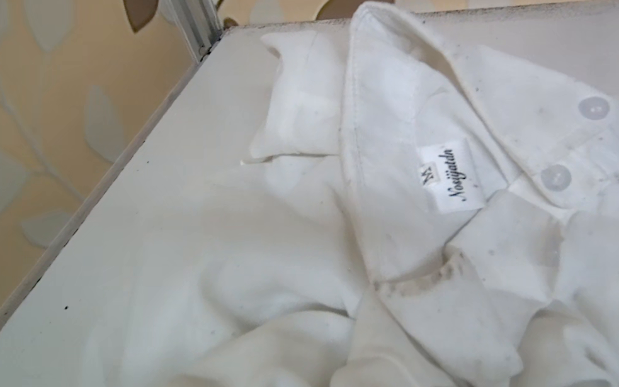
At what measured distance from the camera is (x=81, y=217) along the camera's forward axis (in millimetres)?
391

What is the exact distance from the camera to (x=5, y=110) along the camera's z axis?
346 mm

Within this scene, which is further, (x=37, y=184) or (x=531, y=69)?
(x=37, y=184)

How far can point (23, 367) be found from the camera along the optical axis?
0.259 meters

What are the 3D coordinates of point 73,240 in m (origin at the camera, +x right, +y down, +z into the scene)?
(-0.163, 0.031, 0.321)

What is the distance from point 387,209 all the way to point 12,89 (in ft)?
1.053

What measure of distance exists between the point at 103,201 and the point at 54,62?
128 millimetres

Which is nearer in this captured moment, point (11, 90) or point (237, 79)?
point (11, 90)

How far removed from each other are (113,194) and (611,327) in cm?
33.2

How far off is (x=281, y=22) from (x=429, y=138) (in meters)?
0.385

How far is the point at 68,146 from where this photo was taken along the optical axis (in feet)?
1.315

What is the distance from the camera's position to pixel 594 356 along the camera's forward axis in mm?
125

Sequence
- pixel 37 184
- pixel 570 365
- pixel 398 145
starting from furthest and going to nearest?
pixel 37 184
pixel 398 145
pixel 570 365

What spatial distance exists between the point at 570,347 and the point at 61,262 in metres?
0.309

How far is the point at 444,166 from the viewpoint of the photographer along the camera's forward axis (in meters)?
0.177

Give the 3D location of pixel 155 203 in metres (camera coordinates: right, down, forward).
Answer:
(-0.110, 0.007, 0.326)

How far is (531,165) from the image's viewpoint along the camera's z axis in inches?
6.65

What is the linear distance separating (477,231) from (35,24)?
0.372 m

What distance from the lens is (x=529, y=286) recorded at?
0.150 meters

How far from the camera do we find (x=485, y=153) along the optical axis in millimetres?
179

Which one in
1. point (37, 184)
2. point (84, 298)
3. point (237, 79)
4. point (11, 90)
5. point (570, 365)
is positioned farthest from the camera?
point (237, 79)

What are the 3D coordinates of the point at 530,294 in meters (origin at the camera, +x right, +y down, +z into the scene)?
(0.083, 0.036, 0.148)

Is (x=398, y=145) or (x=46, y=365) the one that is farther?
(x=46, y=365)
